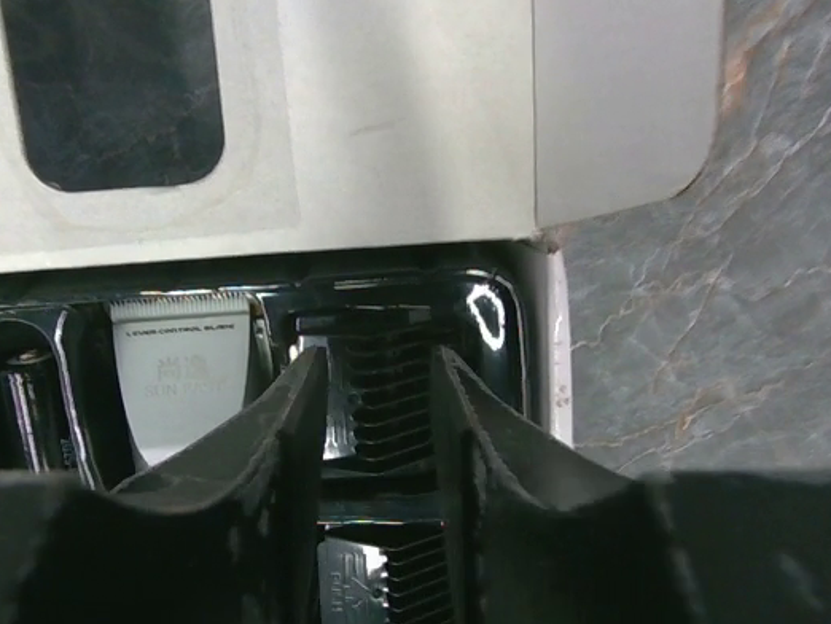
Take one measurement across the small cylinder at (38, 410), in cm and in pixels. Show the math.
Physical size: about 1.4 cm
Edge pixels: (10, 415), (64, 407)
Apparent size = sqrt((64 - 10)^2 + (415 - 407)^2) = 55 px
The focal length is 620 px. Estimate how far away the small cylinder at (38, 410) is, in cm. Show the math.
Depth = focal length * physical size / apparent size = 620 * 1.4 / 55 = 15.8 cm
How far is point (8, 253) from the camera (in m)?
0.141
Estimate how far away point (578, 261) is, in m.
0.209
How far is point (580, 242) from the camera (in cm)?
20.8
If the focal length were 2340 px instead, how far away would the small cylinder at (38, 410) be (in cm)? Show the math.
Depth = focal length * physical size / apparent size = 2340 * 1.4 / 55 = 59.6 cm
